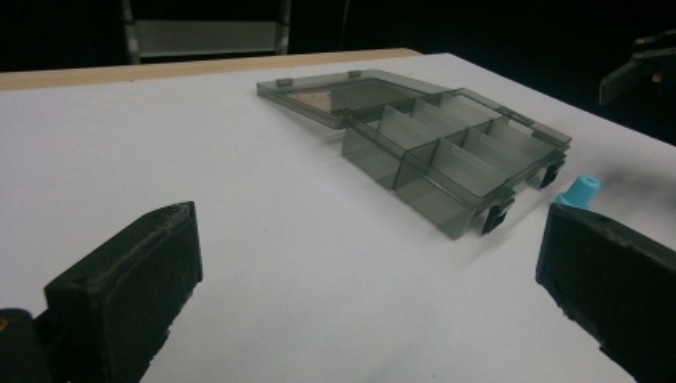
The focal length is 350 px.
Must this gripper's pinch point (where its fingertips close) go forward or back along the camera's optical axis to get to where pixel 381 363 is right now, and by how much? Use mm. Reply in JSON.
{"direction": "forward", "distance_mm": 56}

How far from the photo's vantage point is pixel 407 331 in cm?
18.6

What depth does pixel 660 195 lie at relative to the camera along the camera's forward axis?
37.3 centimetres

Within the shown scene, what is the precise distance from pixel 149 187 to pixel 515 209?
292 millimetres

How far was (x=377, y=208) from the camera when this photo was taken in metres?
0.264

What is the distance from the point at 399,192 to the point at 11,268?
0.241m

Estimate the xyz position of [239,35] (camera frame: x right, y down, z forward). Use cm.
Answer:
(-41.5, -65.7, 145.3)

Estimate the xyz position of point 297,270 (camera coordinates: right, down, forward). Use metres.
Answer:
(-0.024, 0.046, 0.205)

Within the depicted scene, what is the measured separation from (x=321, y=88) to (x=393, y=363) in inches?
13.04

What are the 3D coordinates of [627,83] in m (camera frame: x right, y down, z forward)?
(0.272, -0.102, 0.323)

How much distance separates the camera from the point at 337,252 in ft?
0.725

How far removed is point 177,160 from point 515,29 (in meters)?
1.066

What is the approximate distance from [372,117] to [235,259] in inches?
7.11

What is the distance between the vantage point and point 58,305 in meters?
0.052

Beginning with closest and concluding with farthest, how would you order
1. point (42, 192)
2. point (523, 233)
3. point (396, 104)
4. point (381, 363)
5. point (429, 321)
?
point (381, 363)
point (429, 321)
point (42, 192)
point (523, 233)
point (396, 104)

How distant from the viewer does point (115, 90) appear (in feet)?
1.081

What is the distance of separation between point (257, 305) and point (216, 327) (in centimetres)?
2.3

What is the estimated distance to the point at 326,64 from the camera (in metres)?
0.509

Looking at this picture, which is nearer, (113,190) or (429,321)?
(429,321)

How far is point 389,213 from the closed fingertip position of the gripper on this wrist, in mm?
153

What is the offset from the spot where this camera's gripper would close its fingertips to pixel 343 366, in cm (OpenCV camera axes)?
(-0.7, 7.6, 5.1)

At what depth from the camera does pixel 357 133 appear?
0.926 feet

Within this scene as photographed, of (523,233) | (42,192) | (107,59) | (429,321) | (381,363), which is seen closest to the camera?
(381,363)

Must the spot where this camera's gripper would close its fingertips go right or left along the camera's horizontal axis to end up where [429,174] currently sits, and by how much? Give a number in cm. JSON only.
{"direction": "right", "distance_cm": 5.4}

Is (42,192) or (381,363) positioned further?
(42,192)

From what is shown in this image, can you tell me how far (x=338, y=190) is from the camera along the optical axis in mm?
272

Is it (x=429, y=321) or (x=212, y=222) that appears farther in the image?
(x=212, y=222)
